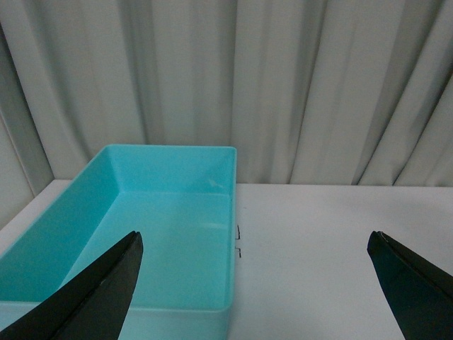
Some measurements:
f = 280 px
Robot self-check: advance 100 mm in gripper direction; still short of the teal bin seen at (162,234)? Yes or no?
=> yes
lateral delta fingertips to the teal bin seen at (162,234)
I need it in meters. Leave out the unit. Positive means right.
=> -0.113
